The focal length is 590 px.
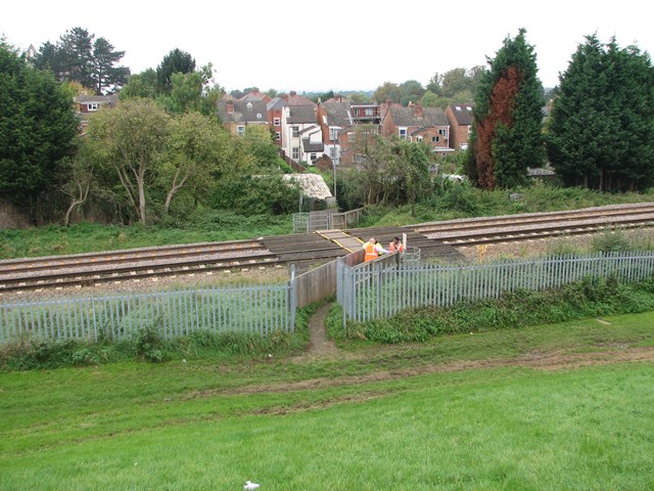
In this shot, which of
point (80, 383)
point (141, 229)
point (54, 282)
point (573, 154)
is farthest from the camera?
point (573, 154)

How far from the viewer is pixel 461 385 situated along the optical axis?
11000 mm

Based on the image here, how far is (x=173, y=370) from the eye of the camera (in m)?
12.0

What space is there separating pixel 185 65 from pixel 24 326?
66.0 metres

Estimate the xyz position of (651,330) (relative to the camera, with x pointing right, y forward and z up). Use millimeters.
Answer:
(7824, 14195, -2058)

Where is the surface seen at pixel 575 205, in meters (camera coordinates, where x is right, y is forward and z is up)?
(14.38, 34.03, 2.33)

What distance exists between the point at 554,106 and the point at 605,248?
77.8 ft

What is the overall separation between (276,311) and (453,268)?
4693 millimetres

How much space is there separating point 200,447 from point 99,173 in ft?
92.8

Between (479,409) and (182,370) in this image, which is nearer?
(479,409)

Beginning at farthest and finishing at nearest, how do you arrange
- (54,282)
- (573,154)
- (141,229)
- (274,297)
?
1. (573,154)
2. (141,229)
3. (54,282)
4. (274,297)

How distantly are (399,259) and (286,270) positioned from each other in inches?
160

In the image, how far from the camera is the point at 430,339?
1392cm

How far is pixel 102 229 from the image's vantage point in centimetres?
3020

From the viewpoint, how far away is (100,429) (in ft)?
30.9

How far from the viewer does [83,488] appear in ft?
21.6

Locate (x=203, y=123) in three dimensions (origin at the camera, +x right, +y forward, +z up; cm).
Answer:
(-713, 3406, 707)

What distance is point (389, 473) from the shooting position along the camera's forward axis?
6699 mm

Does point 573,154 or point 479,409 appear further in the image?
point 573,154

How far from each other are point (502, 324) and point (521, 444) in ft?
24.9

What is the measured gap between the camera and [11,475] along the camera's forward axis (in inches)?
286

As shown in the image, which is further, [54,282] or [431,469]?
[54,282]

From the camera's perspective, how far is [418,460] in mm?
7023
